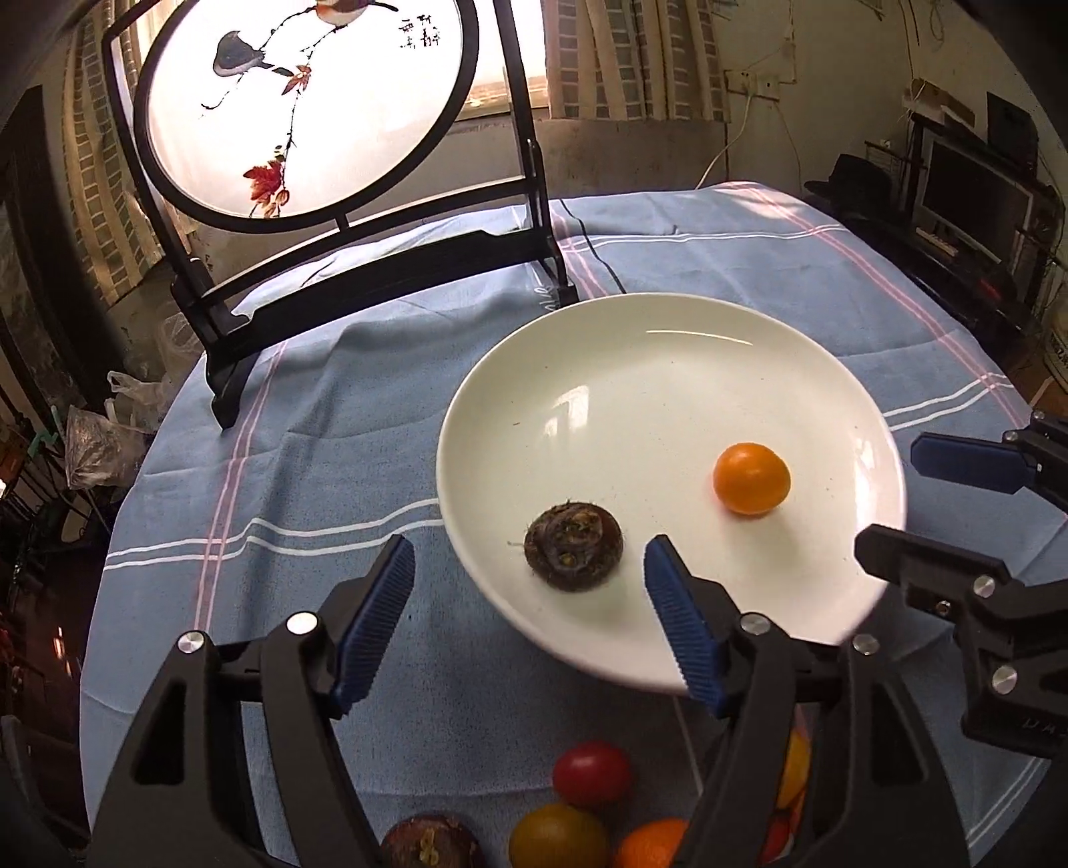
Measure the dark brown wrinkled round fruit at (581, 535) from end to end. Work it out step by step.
Physical size: about 4.0 cm
Edge pixels: (544, 580), (603, 509)
Size in pixels = sqrt((603 - 544)^2 + (580 - 509)^2) = 92 px
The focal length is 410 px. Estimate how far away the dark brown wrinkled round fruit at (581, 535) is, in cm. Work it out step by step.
Depth = focal length * physical size / size in pixels = 410 * 4.0 / 92 = 17.8 cm
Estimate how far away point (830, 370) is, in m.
0.211
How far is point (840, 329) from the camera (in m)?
0.278
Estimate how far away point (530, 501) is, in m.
0.210
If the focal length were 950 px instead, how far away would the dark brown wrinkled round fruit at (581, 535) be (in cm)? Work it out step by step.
Depth = focal length * physical size / size in pixels = 950 * 4.0 / 92 = 41.3 cm
